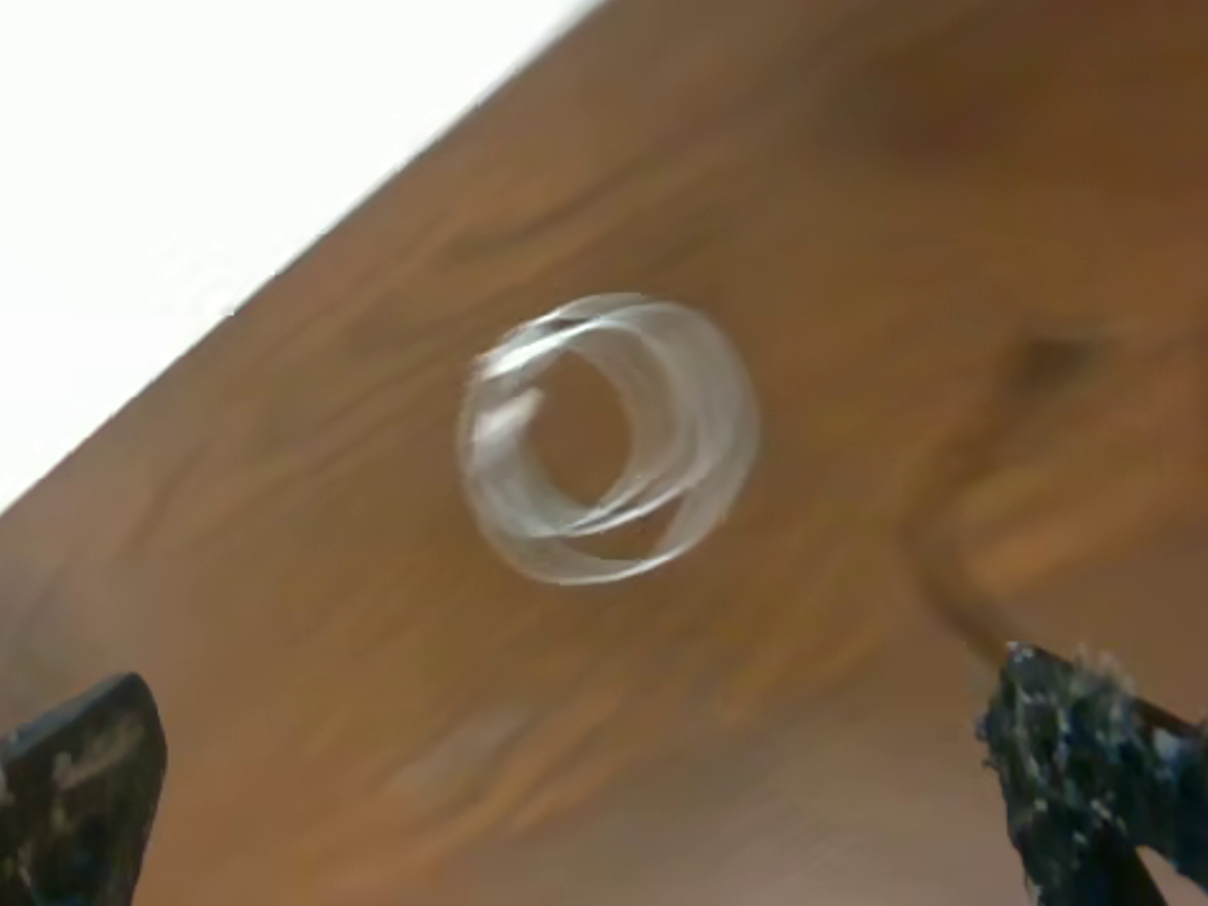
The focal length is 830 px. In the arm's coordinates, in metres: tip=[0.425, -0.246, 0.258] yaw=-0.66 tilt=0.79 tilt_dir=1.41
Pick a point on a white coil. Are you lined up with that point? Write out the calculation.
White coil: pixel (606, 441)
Where the gripper would land if it went straight down: (845, 681)
Offset right in the picture ≈ -0.098 m
Offset up in the picture ≈ 0.107 m
Picture right, in the arm's axes = (cos(yaw), sin(yaw)) = (cos(-0.66), sin(-0.66)) = (0.790, -0.613)
Picture up, in the arm's axes = (-sin(yaw), cos(yaw)) = (0.613, 0.790)
Move = offset right × picture right + offset up × picture up = -0.098 × (0.790, -0.613) + 0.107 × (0.613, 0.790) = (-0.012, 0.145) m
Target = tip + move = (0.425, -0.246) + (-0.012, 0.145) = (0.413, -0.101) m
Distance to move = √((-0.012)² + 0.145²) = 0.145 m
Lined up (within 0.02 m)? 0.145 ≥ 0.02, so no
